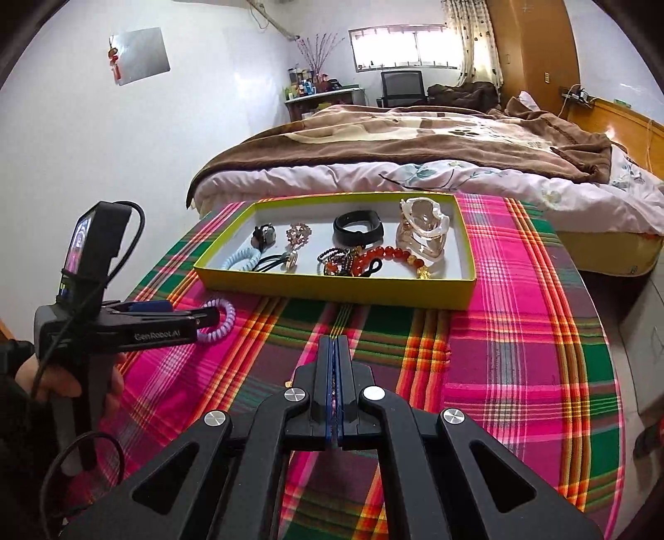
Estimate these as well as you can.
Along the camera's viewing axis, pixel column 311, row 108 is 227.1 centimeters out.
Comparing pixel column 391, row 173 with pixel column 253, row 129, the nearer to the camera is pixel column 391, row 173.
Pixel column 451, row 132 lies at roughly 88.0 centimeters from the camera.
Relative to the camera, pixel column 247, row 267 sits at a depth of 27.3 centimeters.
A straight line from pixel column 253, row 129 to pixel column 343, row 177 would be 171.9 centimeters long.
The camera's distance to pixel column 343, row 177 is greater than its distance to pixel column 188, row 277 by 33.0 centimeters.
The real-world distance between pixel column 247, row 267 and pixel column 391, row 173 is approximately 47.5 centimeters.
